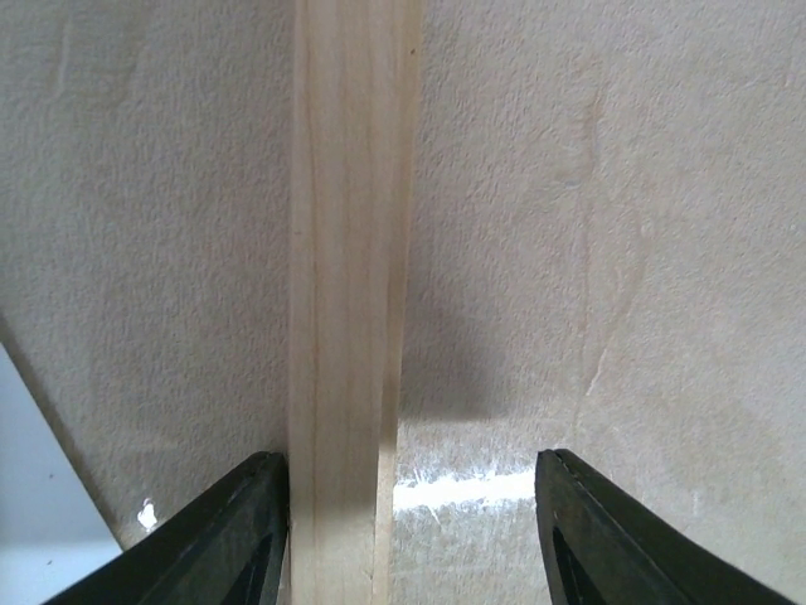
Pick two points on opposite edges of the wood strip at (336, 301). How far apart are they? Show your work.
True size ~ 2.0 cm
Edges: (291, 301), (403, 303)
Apparent size = sqrt((403 - 291)**2 + (303 - 301)**2) = 112 px
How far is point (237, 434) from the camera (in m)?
0.093
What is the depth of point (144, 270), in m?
0.082
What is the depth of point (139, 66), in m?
0.076
